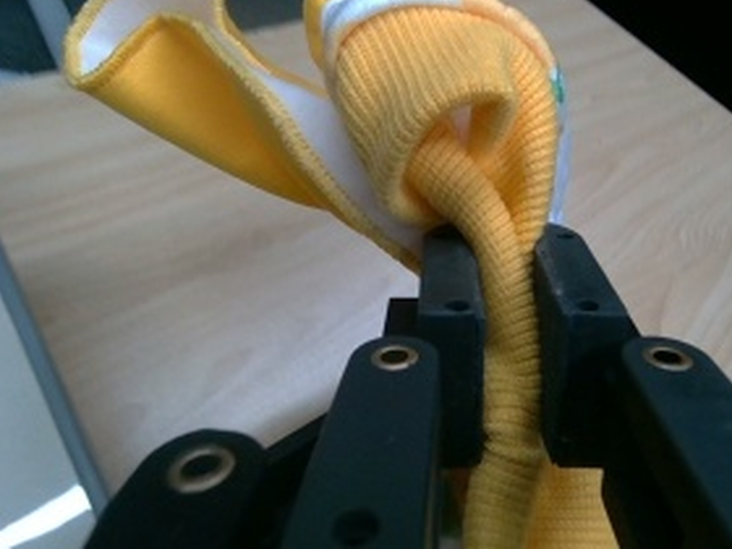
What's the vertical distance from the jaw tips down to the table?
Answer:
17.7 cm
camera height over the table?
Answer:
26.7 cm
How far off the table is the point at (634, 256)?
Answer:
0.0 cm
